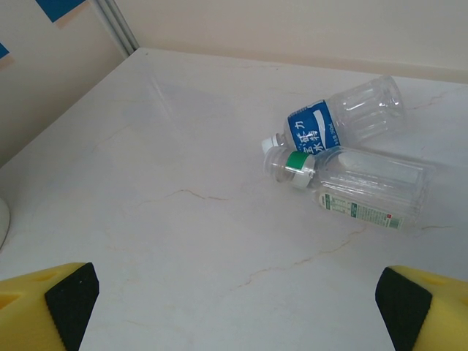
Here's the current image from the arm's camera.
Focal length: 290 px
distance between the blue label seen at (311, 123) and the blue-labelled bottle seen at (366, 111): 0.058 m
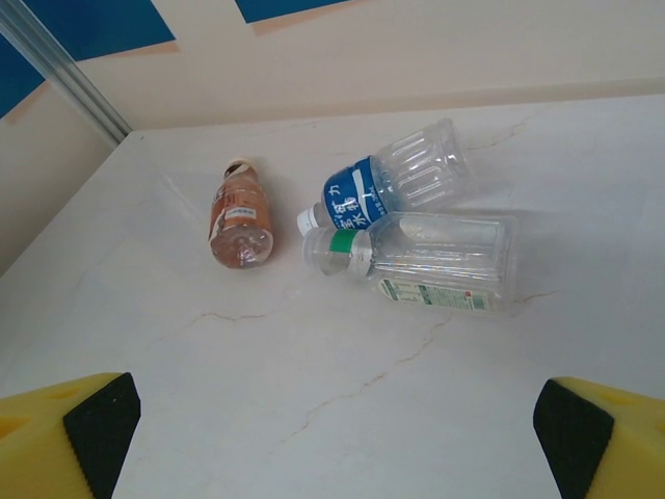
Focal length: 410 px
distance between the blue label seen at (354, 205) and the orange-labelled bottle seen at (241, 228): 0.102 m
